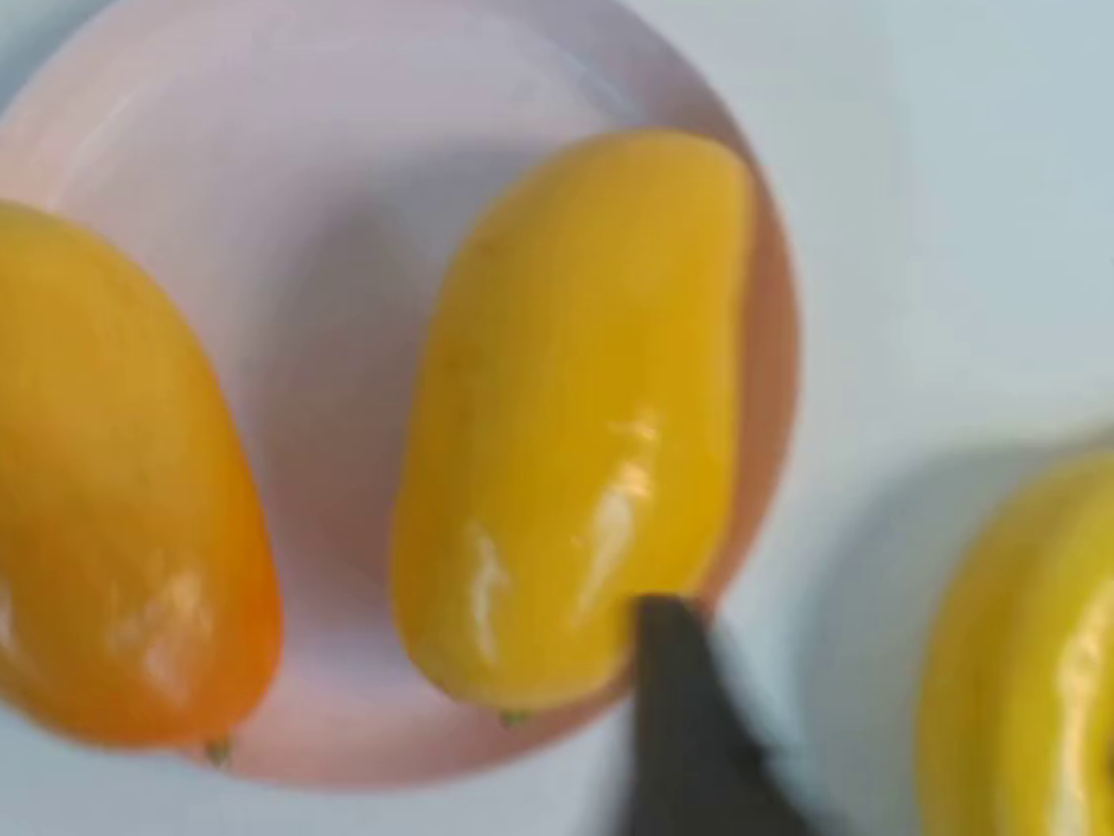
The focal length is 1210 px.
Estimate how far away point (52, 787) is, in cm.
27.8
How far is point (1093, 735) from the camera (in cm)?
23.0
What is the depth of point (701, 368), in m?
0.226
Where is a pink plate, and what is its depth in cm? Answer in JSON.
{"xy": [286, 122], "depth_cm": 27.8}
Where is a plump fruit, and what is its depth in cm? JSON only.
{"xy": [86, 559], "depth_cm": 22.0}
